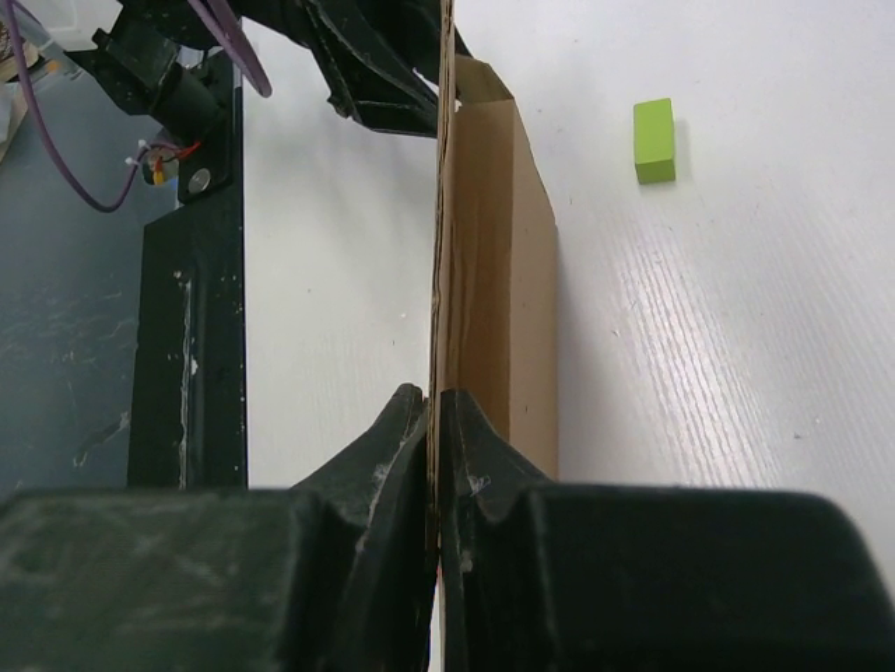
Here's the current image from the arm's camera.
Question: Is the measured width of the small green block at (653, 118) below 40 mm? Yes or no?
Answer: yes

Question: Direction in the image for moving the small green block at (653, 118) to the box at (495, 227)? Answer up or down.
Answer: down

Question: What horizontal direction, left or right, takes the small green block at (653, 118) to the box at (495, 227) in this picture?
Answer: left

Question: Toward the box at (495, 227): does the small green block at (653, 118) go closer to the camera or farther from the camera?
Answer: closer

